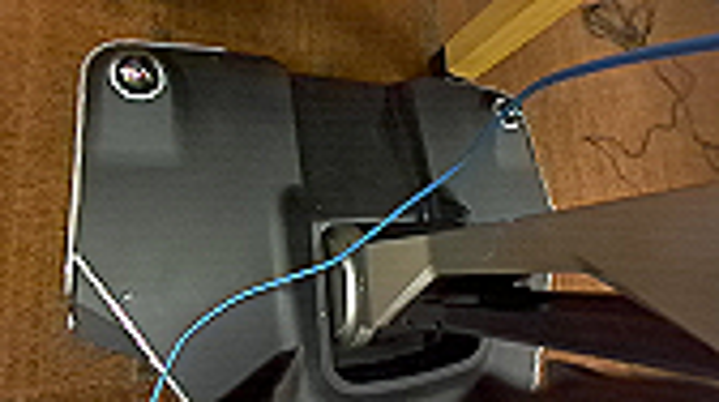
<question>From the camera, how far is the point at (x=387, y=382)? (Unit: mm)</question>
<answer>400mm or so.</answer>
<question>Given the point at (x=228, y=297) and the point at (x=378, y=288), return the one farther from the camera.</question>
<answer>The point at (x=228, y=297) is further.</answer>
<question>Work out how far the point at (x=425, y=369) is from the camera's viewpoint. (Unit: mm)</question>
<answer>The camera is 427mm from the point at (x=425, y=369).</answer>
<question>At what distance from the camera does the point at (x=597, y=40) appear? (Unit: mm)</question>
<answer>Approximately 1307mm.</answer>
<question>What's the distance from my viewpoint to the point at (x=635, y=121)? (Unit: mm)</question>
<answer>Approximately 1318mm.</answer>
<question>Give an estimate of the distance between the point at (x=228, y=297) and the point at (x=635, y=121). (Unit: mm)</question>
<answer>Looks like 1465mm.</answer>
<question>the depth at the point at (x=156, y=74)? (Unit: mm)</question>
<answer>415mm, roughly.</answer>
